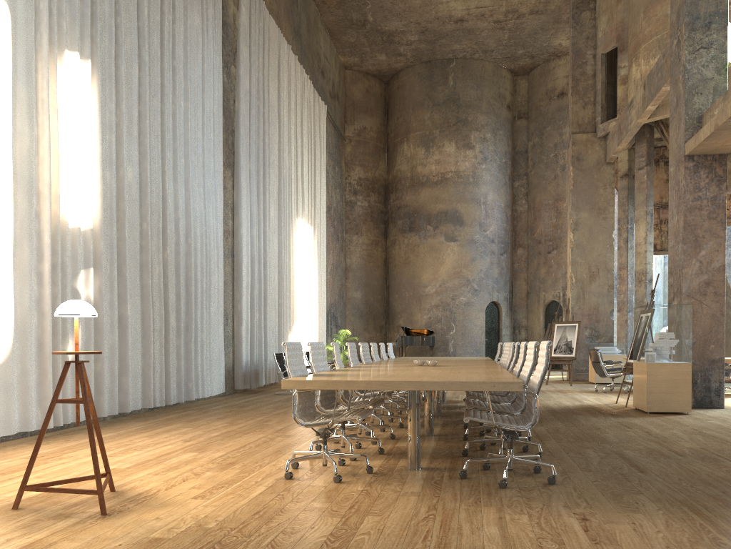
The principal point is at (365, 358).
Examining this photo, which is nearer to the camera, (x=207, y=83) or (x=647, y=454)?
(x=647, y=454)

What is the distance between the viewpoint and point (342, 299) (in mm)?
23706

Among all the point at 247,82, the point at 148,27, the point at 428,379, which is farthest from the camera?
the point at 247,82

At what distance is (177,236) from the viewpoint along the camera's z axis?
998cm

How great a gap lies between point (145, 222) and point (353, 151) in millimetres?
16744

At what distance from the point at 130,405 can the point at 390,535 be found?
619cm

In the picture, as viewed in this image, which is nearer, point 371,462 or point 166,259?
point 371,462

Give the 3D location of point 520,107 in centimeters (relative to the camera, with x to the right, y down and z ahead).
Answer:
(613, -993, 2478)

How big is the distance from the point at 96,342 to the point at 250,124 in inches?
288

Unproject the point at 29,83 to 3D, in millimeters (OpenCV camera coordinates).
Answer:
(-3545, -2911, 6621)

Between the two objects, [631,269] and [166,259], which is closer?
[166,259]

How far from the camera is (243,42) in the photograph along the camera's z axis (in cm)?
1291

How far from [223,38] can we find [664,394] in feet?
33.9

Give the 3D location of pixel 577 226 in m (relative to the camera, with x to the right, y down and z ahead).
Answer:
(5.56, -3.50, 16.49)

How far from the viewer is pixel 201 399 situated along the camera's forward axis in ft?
37.1

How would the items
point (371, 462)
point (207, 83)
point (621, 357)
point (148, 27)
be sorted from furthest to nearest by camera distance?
point (621, 357), point (207, 83), point (148, 27), point (371, 462)

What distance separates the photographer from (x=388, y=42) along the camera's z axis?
2200 centimetres

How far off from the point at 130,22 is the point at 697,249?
29.0 ft

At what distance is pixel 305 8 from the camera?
18347 mm

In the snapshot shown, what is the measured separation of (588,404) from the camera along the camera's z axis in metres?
10.3

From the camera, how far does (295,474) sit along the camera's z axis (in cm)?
484

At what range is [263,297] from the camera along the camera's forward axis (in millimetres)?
13904

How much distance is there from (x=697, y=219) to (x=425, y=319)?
14495 millimetres
